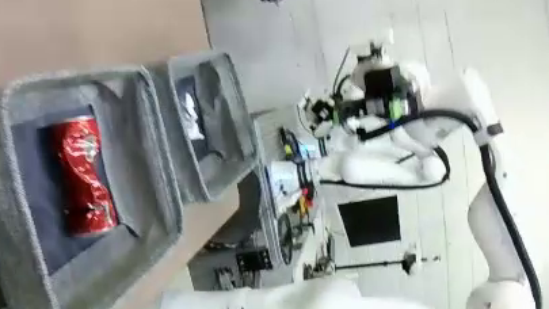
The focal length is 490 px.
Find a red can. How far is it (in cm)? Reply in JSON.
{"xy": [90, 214], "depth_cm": 49.1}
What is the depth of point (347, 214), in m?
2.919
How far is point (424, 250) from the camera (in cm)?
365.6
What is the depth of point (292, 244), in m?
2.196
